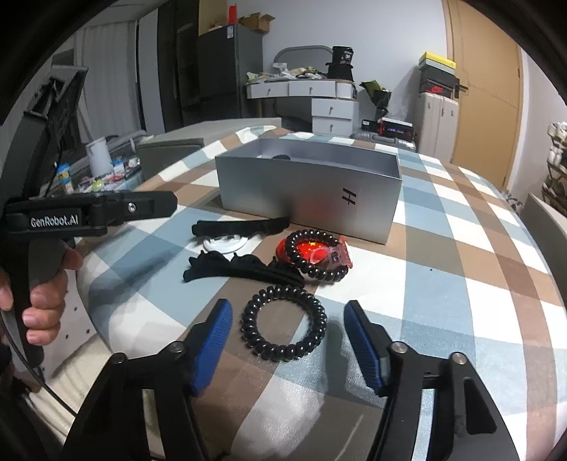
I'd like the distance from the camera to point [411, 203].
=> Roughly 25.8 centimeters.
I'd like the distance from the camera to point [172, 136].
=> Roughly 55.3 centimeters.
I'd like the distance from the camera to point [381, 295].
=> Roughly 14.5 centimeters.
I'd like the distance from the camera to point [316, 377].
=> Roughly 10.2 centimeters.
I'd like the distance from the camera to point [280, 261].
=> Roughly 17.2 centimeters.
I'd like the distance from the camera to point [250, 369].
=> Roughly 10.6 centimeters.
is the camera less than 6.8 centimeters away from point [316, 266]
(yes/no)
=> No
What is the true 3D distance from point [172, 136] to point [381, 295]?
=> That's roughly 70.7 centimeters.
